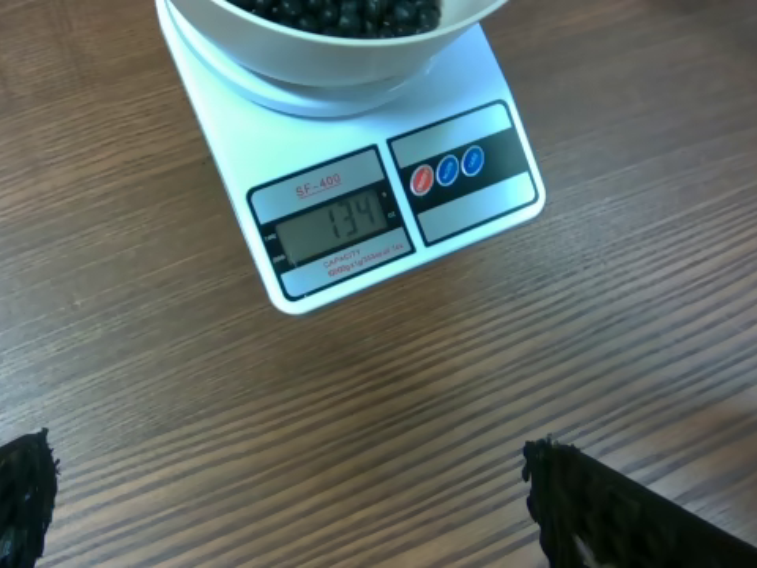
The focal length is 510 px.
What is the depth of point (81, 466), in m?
0.23
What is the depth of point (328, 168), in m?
0.24
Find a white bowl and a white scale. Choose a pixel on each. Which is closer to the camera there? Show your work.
White bowl: pixel (311, 60), depth ≈ 17.5 cm
White scale: pixel (371, 190), depth ≈ 24.4 cm
Compare the depths: 17.5 < 24.4
Closer: white bowl
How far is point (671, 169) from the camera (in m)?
0.29
